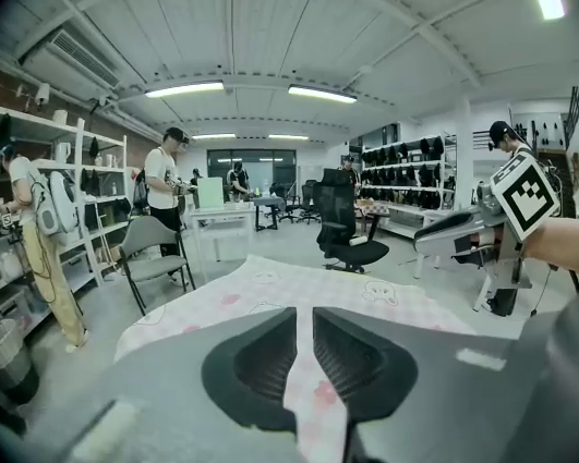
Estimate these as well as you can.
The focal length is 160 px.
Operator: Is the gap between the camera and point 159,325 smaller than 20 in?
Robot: yes
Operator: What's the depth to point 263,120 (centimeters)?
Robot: Point 263,120 sits about 397.2 cm away.
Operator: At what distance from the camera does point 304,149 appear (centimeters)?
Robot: 510.1 cm, roughly.
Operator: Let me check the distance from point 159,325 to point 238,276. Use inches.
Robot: The distance is about 9.1 in.
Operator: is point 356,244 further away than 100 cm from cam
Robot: yes
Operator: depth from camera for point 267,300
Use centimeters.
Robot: It's 34.9 cm away.
